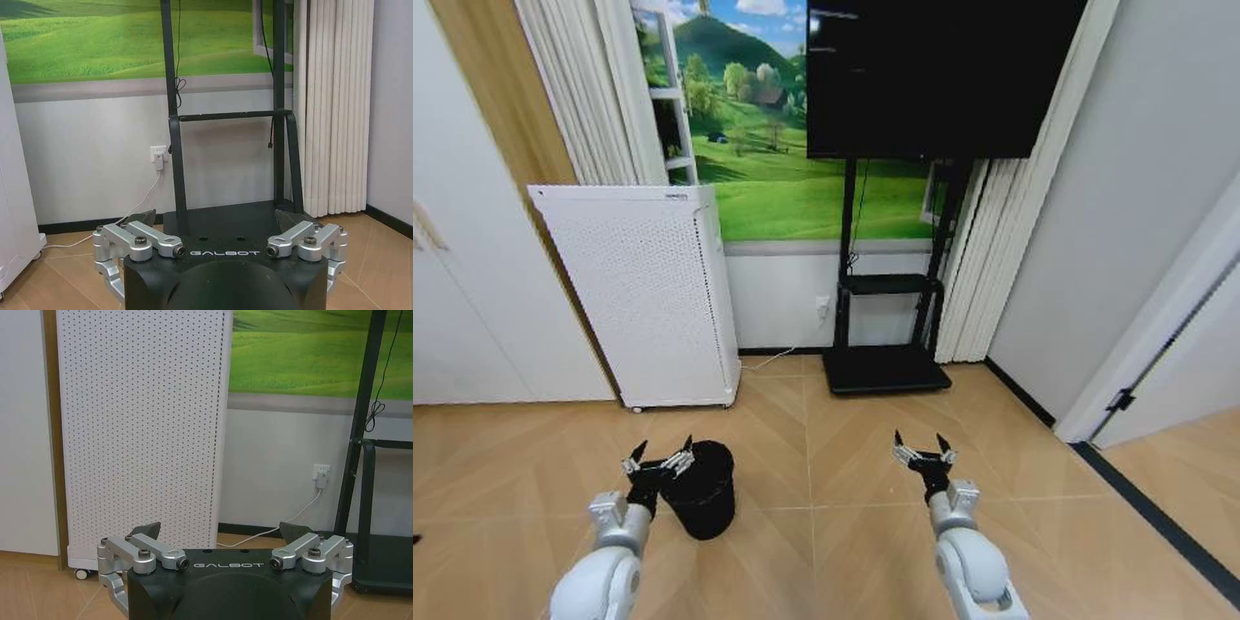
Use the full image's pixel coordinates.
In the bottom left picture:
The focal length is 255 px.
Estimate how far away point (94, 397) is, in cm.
82.3
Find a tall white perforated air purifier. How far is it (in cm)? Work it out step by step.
Location: (142, 426)
Endpoints: (63, 439), (223, 439)
Size in pixels = 223 - 63 = 160 px
True size ≈ 54.4 cm
Depth = focal length · true size / size in pixels = 255 · 54.4 / 160 = 86.7 cm
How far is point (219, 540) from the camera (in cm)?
135.6
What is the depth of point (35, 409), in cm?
87.7
